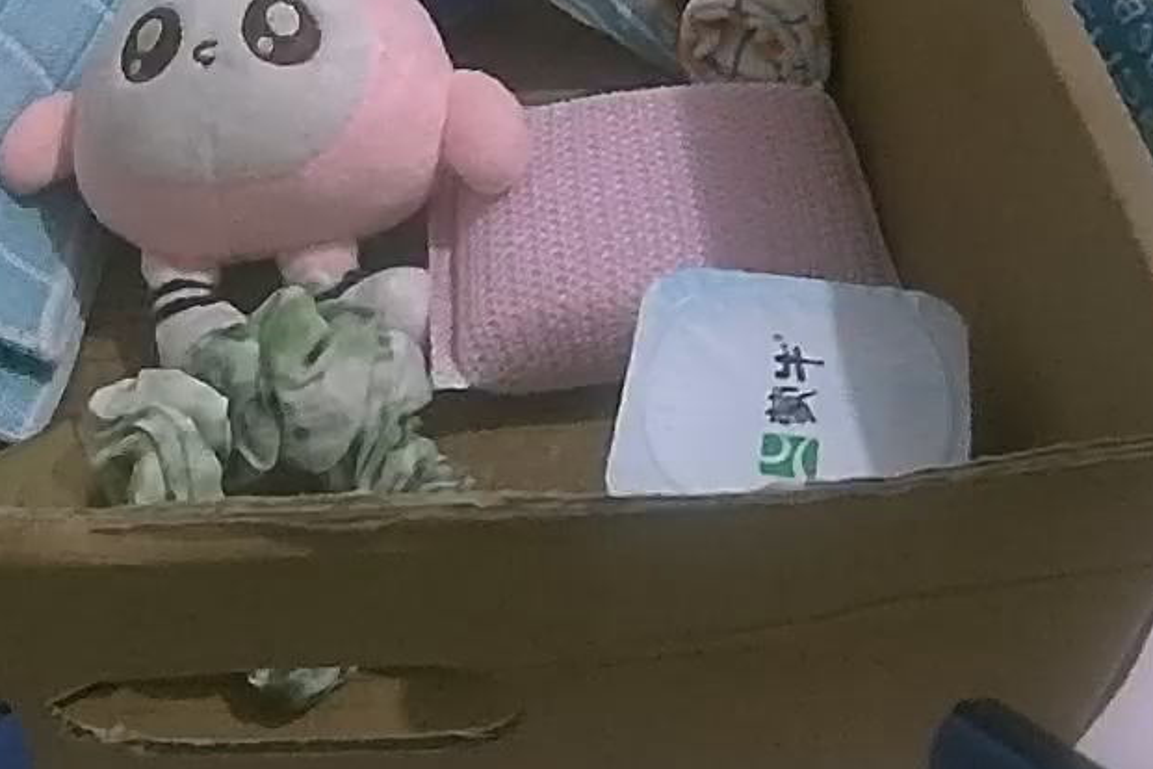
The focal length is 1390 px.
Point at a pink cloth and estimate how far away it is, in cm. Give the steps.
Pixel: (656, 212)
Endpoints: (433, 291), (854, 151)
Apparent size = √((854 - 433)² + (291 - 151)²) = 444 px
True size ≈ 10.8 cm
Depth = focal length × true size / apparent size = 1390 × 10.8 / 444 = 33.8 cm
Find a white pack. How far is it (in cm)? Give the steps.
Pixel: (786, 379)
Endpoints: (622, 382), (970, 382)
Apparent size = 970 - 622 = 348 px
True size ≈ 6.3 cm
Depth = focal length × true size / apparent size = 1390 × 6.3 / 348 = 25.2 cm
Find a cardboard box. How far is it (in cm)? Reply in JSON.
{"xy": [285, 593], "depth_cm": 18.5}
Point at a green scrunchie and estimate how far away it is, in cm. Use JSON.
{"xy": [266, 407], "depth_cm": 27.8}
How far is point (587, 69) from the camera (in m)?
0.396
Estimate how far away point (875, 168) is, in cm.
32.3
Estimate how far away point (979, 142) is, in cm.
25.4
